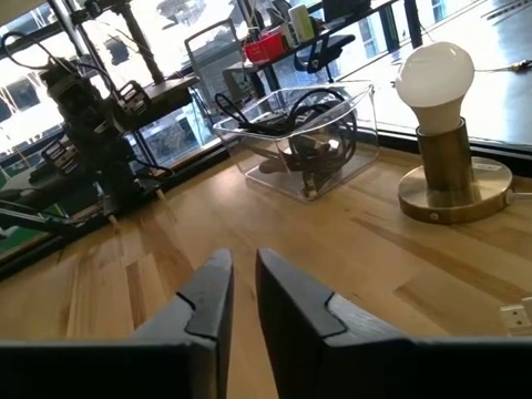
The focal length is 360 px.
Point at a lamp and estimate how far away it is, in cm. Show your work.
Location: (454, 188)
Endpoints: (451, 43), (456, 221)
Size in the image = sqrt((456 - 451)^2 + (221 - 43)^2) = 178 px
Real size: about 15.4 cm
Depth = focal length * real size / size in the image = 360 * 15.4 / 178 = 31.1 cm
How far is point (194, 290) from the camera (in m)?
0.076
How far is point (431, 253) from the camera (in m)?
0.309
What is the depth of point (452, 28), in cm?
375.9
